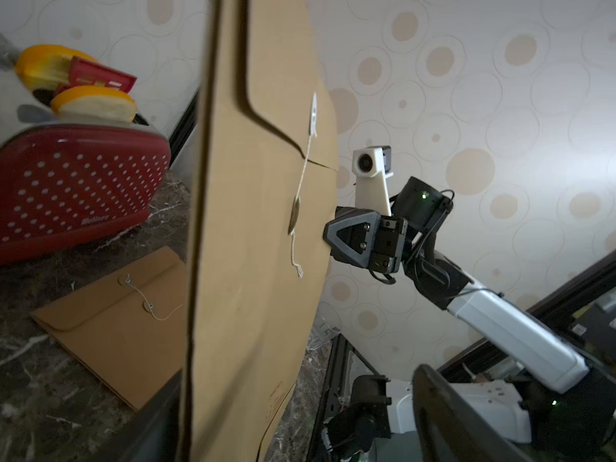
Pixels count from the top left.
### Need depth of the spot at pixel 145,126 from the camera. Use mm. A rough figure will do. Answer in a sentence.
In camera coordinates, the spot at pixel 145,126 has a depth of 405 millimeters.

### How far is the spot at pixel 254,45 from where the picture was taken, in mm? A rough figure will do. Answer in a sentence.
Looking through the camera, the spot at pixel 254,45 is about 61 millimeters away.

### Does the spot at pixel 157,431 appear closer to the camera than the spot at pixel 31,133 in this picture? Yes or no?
yes

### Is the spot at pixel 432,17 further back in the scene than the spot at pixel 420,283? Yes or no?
yes

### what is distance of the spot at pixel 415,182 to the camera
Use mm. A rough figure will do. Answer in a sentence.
In this image, the depth of the spot at pixel 415,182 is roughly 379 millimeters.

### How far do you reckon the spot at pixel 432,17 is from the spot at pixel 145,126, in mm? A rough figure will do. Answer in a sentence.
A straight line from the spot at pixel 432,17 to the spot at pixel 145,126 would be 652 millimeters long.

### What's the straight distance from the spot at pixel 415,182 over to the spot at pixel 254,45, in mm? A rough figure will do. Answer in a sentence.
Measured in 3D, the distance from the spot at pixel 415,182 to the spot at pixel 254,45 is 361 millimeters.

